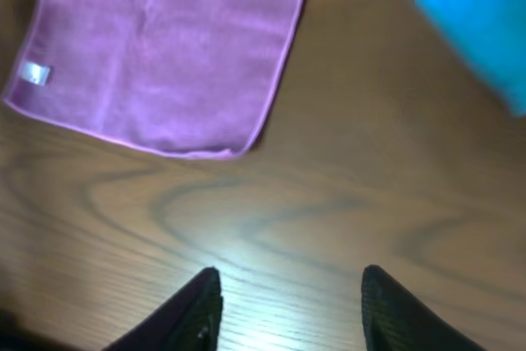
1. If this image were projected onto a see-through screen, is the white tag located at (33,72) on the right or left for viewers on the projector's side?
left
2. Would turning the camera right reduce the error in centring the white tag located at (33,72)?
no
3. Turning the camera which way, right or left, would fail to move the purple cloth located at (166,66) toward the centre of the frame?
right
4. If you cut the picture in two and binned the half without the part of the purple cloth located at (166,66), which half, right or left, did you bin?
right
